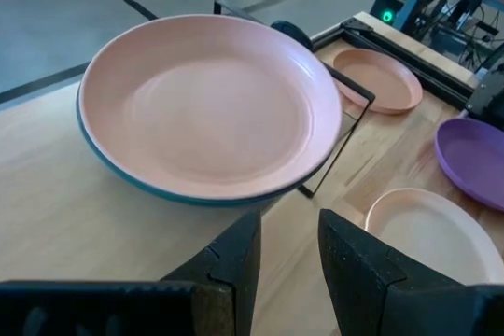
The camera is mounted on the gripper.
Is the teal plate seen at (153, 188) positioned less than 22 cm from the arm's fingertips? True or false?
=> True.
